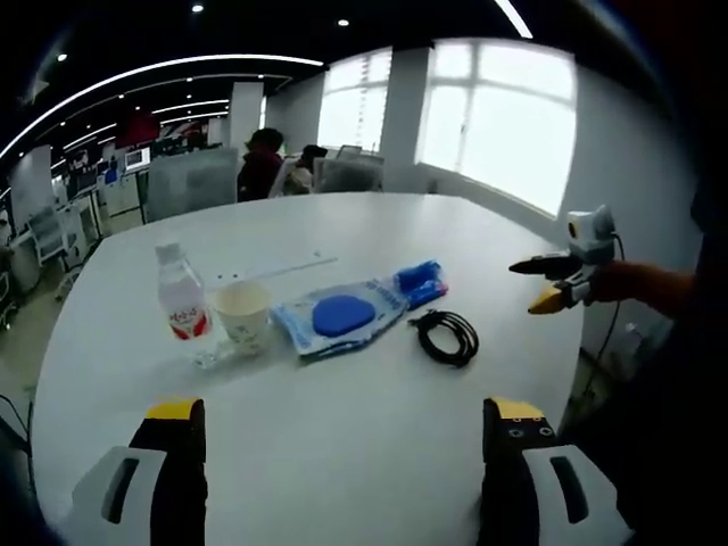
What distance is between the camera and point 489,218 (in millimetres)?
1140

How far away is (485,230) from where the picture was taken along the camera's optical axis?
0.928 metres

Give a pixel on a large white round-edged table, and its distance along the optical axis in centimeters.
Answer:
[375,455], 21.5 centimeters

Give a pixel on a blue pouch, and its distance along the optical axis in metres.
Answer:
(419,280), 0.471 metres

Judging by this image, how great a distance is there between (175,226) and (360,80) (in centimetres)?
382.7

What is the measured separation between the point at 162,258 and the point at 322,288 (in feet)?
0.996

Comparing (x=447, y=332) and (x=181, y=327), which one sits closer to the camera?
(x=181, y=327)

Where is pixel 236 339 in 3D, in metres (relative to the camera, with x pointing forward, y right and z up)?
(0.282, -0.154, -0.067)

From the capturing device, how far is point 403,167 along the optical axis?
281.6 cm

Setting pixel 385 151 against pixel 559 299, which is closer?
pixel 559 299

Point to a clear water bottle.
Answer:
(179, 298)

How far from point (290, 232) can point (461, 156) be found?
236.3cm

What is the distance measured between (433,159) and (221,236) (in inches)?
104.11

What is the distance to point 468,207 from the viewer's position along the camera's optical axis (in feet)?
4.149

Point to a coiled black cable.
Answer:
[445,337]

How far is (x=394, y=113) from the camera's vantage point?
102.03 inches

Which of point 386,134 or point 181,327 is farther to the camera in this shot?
point 386,134

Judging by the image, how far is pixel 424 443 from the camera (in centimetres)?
22.9

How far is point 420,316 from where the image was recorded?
0.416 meters

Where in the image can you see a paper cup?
[242, 312]

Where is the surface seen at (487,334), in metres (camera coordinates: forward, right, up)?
(0.390, 0.241, -0.086)

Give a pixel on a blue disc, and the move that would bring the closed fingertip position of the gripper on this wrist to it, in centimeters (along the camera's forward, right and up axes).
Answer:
(337, 315), offset (25.3, -2.6, 0.7)

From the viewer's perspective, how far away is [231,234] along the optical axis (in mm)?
627
